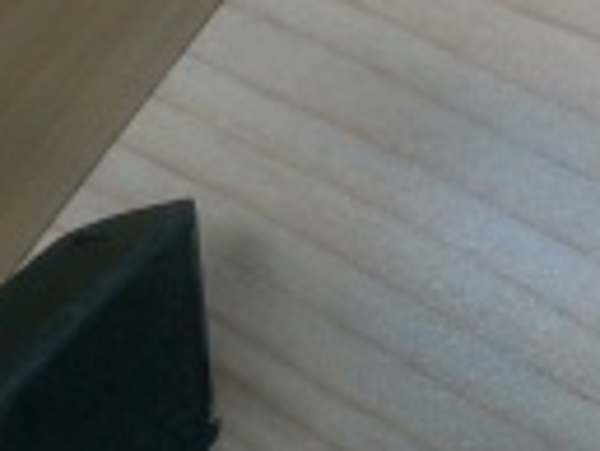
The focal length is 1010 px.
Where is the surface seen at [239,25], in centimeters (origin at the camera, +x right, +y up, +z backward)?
(-0.7, 2.5, -12.8)

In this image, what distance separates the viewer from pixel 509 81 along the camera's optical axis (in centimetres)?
11.7

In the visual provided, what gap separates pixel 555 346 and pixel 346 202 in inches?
1.12

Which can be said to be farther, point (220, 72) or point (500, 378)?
point (220, 72)

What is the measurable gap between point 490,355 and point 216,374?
2.8cm

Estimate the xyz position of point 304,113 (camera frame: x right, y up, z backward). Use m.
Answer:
(0.001, 0.013, -0.120)

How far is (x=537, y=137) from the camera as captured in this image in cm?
11.2

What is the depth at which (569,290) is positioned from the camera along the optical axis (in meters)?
0.103

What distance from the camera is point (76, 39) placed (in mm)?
115

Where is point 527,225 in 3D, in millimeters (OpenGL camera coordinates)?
(25, 0, -108)

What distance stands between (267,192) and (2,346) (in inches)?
1.95

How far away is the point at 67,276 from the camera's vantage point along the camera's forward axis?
0.264 feet

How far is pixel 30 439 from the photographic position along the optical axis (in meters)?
0.068

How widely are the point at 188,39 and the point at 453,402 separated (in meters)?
0.056

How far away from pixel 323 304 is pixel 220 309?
0.011 m

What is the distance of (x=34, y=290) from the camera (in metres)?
0.079

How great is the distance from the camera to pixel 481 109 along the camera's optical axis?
0.116m

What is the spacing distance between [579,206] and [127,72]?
0.177 ft

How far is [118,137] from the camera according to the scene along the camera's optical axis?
0.124 metres
